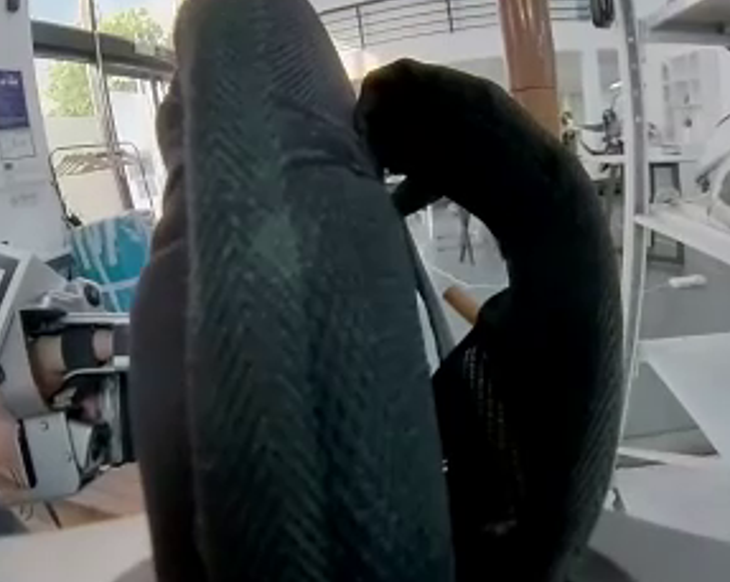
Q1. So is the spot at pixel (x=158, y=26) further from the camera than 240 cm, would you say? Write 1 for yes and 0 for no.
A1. 1

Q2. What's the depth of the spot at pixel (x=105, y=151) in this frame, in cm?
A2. Maybe 322.6 cm.

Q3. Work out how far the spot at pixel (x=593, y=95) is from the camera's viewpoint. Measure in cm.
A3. Looks like 516.5 cm.

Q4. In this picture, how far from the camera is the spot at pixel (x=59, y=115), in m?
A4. It's 2.794 m away.

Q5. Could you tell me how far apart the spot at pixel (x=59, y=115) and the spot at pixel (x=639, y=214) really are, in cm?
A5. It comes to 420.3 cm.

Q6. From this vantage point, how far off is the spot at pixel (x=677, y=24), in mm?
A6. Close to 561 mm.

